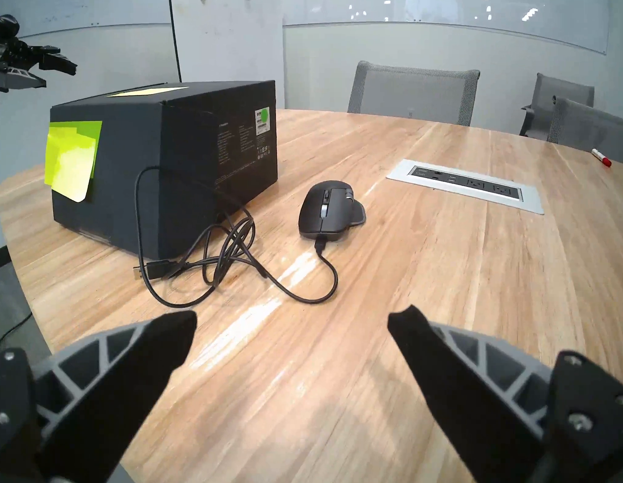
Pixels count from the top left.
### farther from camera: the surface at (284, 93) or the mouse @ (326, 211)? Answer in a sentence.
Of the pair the surface at (284, 93) and the mouse @ (326, 211), the one farther out is the surface at (284, 93).

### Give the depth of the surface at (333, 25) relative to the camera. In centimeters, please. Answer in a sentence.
Along the camera's viewing axis, the surface at (333, 25) is 249.0 centimeters out.

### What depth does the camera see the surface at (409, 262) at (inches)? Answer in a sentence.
Seen from the camera, the surface at (409, 262) lies at a depth of 12.1 inches.

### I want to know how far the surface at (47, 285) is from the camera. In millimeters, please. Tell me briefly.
The surface at (47, 285) sits 257 millimeters from the camera.

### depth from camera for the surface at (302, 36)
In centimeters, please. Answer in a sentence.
From where the picture was taken, the surface at (302, 36) is about 265.9 centimeters away.

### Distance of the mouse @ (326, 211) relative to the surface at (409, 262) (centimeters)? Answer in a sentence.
distance from the surface at (409, 262) to the mouse @ (326, 211) is roughly 10.3 centimeters

